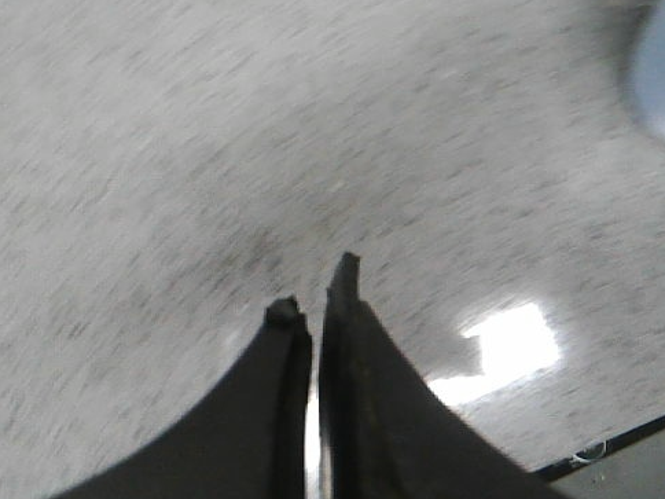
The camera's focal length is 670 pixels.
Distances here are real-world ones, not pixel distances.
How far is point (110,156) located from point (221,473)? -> Around 26 centimetres, point to point.
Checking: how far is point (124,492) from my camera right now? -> The camera is 6 centimetres from point (124,492).
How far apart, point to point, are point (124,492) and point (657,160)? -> Just about 27 centimetres.
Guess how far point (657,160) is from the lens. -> That's 28 centimetres.
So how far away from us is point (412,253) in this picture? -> Maybe 29 centimetres.
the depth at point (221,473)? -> I'd estimate 7 centimetres.
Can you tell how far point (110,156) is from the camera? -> It's 30 centimetres away.
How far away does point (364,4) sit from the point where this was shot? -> It's 30 centimetres away.
